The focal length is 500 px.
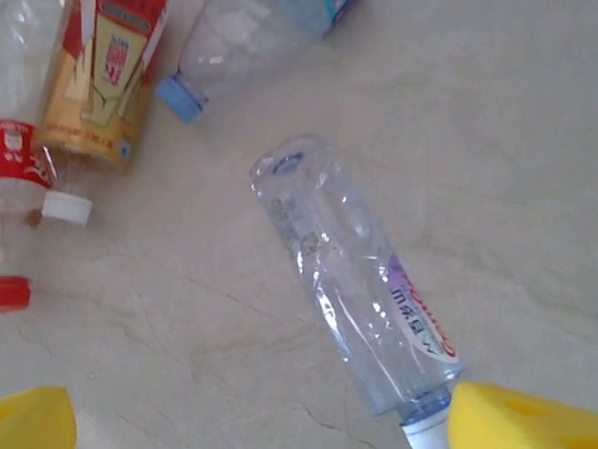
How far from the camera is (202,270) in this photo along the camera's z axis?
32.9 cm

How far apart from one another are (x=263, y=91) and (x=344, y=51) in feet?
0.21

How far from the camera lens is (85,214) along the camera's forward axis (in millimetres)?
324

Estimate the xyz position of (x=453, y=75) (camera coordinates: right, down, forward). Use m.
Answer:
(0.101, -0.099, 0.338)

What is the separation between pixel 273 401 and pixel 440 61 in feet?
0.81

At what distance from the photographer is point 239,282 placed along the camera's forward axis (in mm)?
323

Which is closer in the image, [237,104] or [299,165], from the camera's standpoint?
[299,165]

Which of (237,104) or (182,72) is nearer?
(182,72)

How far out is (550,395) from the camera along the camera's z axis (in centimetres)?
27.9

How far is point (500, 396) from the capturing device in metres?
0.09

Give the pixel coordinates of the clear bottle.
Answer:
[359,300]

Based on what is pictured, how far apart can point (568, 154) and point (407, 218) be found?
101 mm

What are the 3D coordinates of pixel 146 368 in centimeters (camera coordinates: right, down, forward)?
(-10.0, 9.5, 31.7)

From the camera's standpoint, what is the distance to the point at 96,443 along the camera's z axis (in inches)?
12.17

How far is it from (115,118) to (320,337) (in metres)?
0.19

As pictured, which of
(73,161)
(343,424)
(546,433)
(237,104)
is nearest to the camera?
(546,433)

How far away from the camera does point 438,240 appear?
1.017 feet

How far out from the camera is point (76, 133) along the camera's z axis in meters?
0.30
